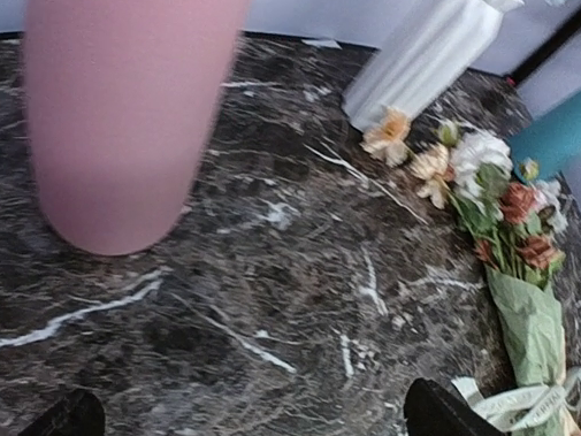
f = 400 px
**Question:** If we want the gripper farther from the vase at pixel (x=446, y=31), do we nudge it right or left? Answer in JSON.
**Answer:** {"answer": "left"}

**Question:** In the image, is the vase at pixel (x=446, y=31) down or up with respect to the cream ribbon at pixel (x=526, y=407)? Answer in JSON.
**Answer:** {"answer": "up"}

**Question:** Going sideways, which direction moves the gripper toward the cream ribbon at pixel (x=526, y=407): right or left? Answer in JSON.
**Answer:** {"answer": "right"}

